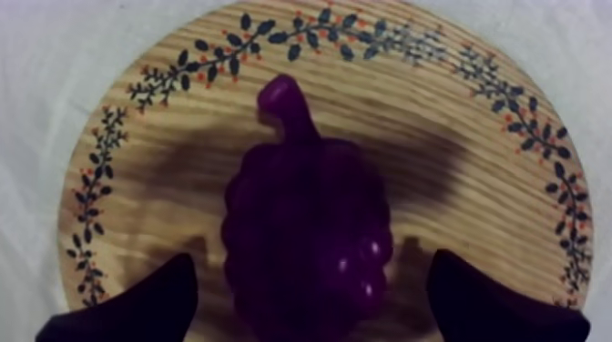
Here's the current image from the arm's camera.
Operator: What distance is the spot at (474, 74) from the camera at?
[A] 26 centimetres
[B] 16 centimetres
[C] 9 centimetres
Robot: B
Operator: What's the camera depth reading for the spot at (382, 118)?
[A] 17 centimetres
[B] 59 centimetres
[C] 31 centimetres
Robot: A
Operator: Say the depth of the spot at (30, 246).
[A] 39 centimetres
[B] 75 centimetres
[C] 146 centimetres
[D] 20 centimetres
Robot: D
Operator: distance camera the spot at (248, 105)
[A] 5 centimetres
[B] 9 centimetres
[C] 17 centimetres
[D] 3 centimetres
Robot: C
